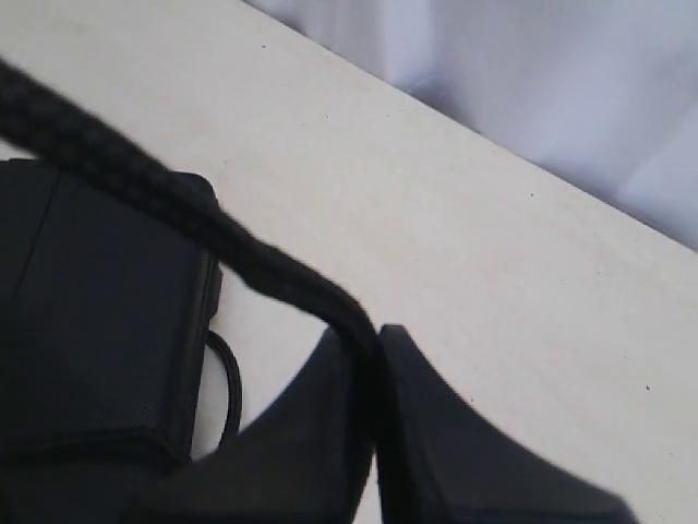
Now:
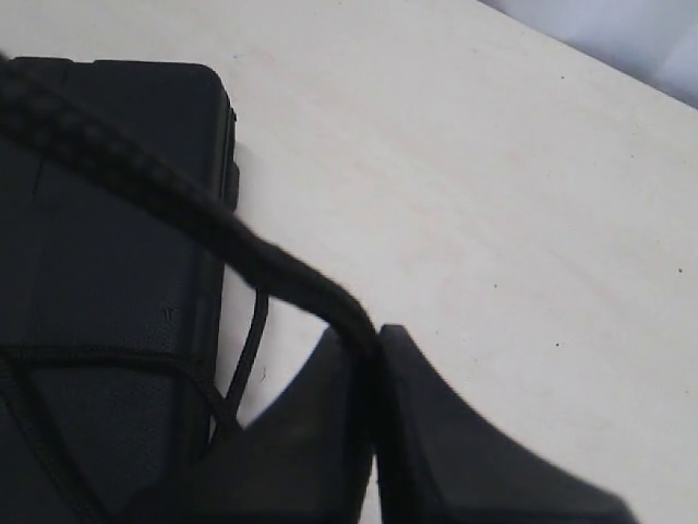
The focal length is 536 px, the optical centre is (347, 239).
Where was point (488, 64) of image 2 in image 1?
[463, 180]
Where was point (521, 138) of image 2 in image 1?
[496, 250]
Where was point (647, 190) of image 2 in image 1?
[615, 306]
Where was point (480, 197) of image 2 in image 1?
[458, 307]
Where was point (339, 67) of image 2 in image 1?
[325, 176]
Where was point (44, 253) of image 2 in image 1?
[21, 363]
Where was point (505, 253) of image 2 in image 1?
[483, 366]
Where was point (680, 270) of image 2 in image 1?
[647, 387]
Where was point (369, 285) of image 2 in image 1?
hidden
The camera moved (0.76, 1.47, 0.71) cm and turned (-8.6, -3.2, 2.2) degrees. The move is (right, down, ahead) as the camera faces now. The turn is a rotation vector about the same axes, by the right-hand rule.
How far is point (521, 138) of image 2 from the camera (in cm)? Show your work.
Same point in image 1: (496, 250)
Lens distortion: small
Corrected for the turn = (496, 250) rotated by (8.6, 3.2, -2.2) degrees = (529, 162)
Parallax in y = 162 - 138 = 24 px
Pixels from centre = 162 - 239 = -77 px
Depth = (focal length * move down - pixels from centre * move ahead) / parallax = (536 * 1.47 - (-77) * 0.71) / 24 = (787.92 - (-54.67)) / 24 = 842.59 / 24 = 35.1 cm
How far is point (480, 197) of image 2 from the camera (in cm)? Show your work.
Same point in image 1: (458, 307)
Lens distortion: small
Corrected for the turn = (458, 307) rotated by (8.6, 3.2, -2.2) degrees = (490, 222)
Parallax in y = 222 - 197 = 25 px
Pixels from centre = 222 - 239 = -17 px
Depth = (focal length * move down - pixels from centre * move ahead) / parallax = (536 * 1.47 - (-17) * 0.71) / 25 = (787.92 - (-12.07)) / 25 = 799.99 / 25 = 32.0 cm
